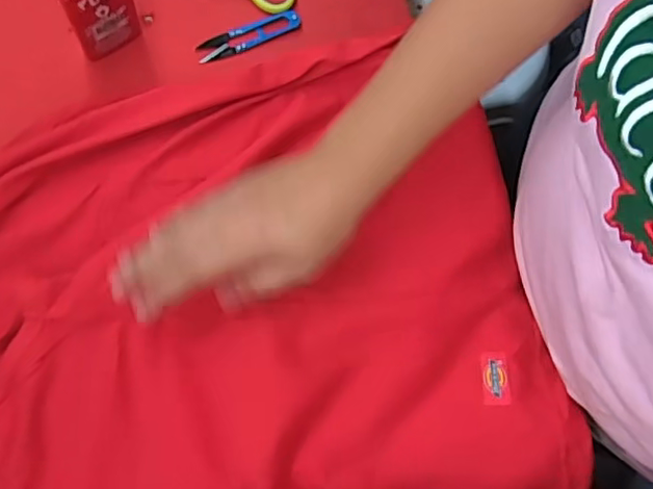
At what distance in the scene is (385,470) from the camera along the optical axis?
462mm

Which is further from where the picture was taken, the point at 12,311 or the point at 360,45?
the point at 360,45

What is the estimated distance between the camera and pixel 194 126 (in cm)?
49.0

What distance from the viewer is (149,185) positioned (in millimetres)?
480

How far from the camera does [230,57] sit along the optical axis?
0.554 m

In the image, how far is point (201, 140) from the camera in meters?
0.494

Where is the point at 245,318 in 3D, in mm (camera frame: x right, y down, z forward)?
(-64, 56, 458)

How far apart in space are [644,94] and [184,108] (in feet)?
1.138

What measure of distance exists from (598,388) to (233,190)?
0.260 m

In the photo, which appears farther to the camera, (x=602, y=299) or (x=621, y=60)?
(x=602, y=299)

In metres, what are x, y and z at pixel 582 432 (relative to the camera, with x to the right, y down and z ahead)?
(0.188, 0.138, 0.466)

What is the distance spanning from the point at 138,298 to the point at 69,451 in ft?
0.469

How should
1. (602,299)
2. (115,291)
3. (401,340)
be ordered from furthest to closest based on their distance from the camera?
(401,340)
(115,291)
(602,299)

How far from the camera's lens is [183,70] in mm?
544

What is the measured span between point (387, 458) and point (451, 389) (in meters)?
0.073

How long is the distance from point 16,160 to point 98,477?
0.827 ft

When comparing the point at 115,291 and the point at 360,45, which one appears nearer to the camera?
the point at 115,291

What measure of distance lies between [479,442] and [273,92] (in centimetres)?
32.9

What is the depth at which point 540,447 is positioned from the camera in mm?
462

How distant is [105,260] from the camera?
0.448m

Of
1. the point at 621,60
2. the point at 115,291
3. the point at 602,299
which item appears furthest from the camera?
the point at 115,291

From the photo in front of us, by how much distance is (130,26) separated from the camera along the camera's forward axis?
1.712 feet

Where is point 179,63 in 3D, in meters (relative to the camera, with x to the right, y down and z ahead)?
(-0.141, -0.172, 0.546)
